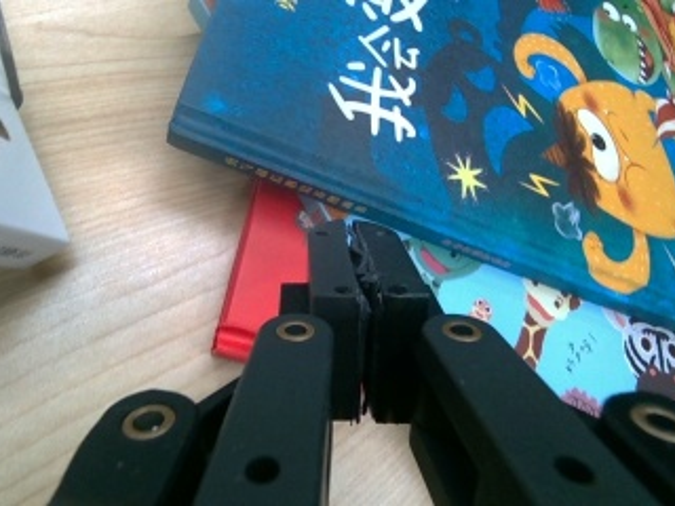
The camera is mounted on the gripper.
Is pixel (66, 277) further back in the scene than pixel (110, 114)? (yes/no) No
In three-dimensional space, how far apart are pixel (422, 138) and the thin red book at (264, 262)? Give it in cm. No need to be exact. Say it as you would aloud. Seven centimetres
The thin red book at (264, 262) and pixel (420, 407): which of them is farther from the lens? The thin red book at (264, 262)
What is the true 3D distance from pixel (522, 281) to pixel (66, 277)? Give it in cm. No need to be exact. Say it as you would aloud. Fifteen centimetres
From this vantage point, how far off is pixel (144, 66)? Give it in cm. No need to be exact. Say it as you would aloud. Sixteen centimetres
How far does pixel (422, 138) lie from the point of view of this shot? Give it in cm. No need to be exact. Say it as you would aloud. Seventeen centimetres
